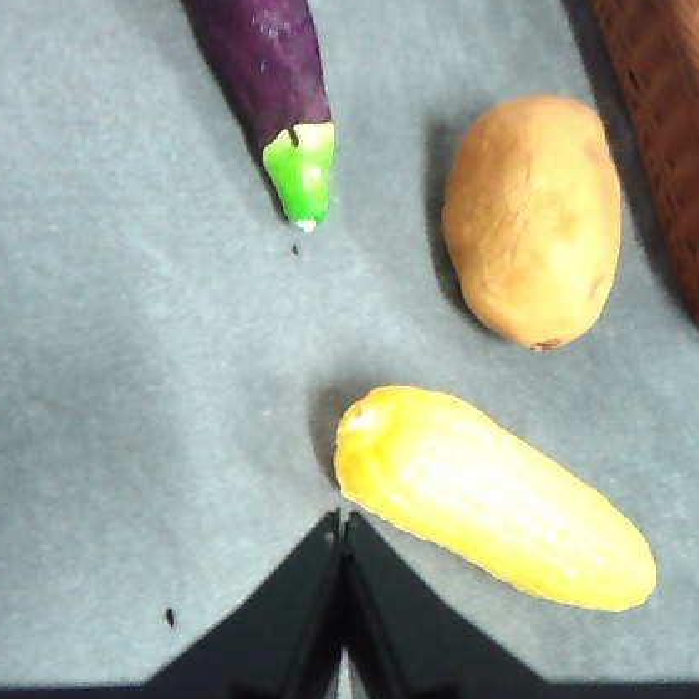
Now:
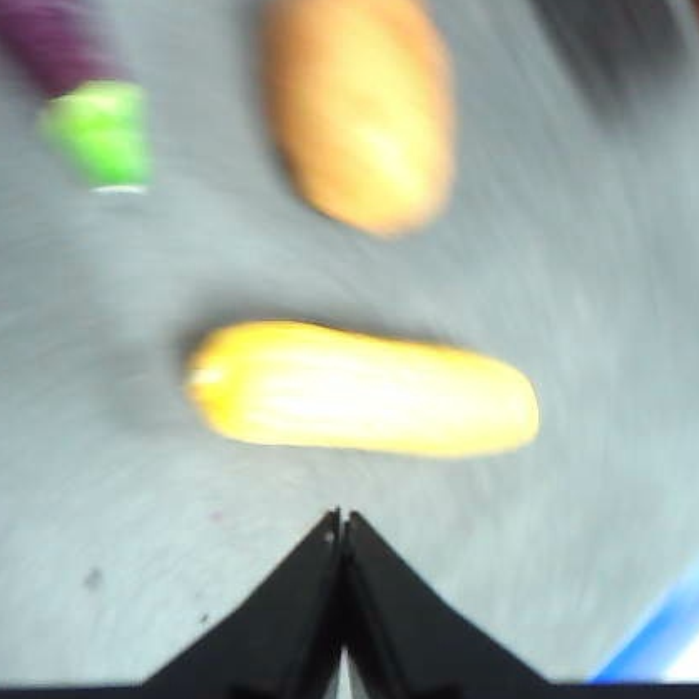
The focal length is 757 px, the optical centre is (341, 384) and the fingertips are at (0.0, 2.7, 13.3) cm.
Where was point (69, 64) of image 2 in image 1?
[293, 96]
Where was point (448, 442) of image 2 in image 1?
[558, 583]
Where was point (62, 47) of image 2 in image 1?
[290, 80]
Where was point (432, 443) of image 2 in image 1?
[541, 580]
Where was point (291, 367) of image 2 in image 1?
[451, 436]
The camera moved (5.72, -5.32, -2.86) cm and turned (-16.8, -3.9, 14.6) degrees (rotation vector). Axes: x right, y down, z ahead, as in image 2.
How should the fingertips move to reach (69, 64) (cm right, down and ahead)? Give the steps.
In image 1: (293, 96)
Lens distortion: small
Without the rotation = (293, 96) rotated by (16.8, 3.9, -14.6) degrees = (226, -174)
Parallax in y = -174 - 64 = -238 px
Pixels from centre = -174 - 384 = -558 px
Depth = (focal length * move down - pixels from centre * move ahead) / parallax = (757 * (-5.32) - (-558) * (-2.86)) / (-238) = (-4027.24 - 1595.88) / (-238) = -5623.12 / (-238) = 23.6 cm
Right of the camera = (x - centre x) * depth / focal length = (69 - 341) * 23.6 / 757 = -8.5 cm
Down from the camera = (y - centre y) * depth / focal length = (64 - 384) * 23.6 / 757 = -10.0 cm
Offset = (right, down, depth) - fingertips = (-8.5, -10.0, 23.6) - (0.0, 2.7, 13.3) = (-8.5, -12.7, 10.3) cm
Between the fingers? no
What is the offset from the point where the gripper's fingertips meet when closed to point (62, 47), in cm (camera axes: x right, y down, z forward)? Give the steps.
In image 1: (290, 80)
Lens distortion: small
Without the rotation = (290, 80) rotated by (16.8, 3.9, -14.6) degrees = (217, -194)
Parallax in y = -194 - 47 = -241 px
Pixels from centre = -194 - 384 = -578 px
Depth = (focal length * move down - pixels from centre * move ahead) / parallax = (757 * (-5.32) - (-578) * (-2.86)) / (-241) = (-4027.24 - 1653.08) / (-241) = -5680.32 / (-241) = 23.6 cm
Right of the camera = (x - centre x) * depth / focal length = (62 - 341) * 23.6 / 757 = -8.7 cm
Down from the camera = (y - centre y) * depth / focal length = (47 - 384) * 23.6 / 757 = -10.5 cm
Offset = (right, down, depth) - fingertips = (-8.7, -10.5, 23.6) - (0.0, 2.7, 13.3) = (-8.7, -13.2, 10.3) cm
Between the fingers? no
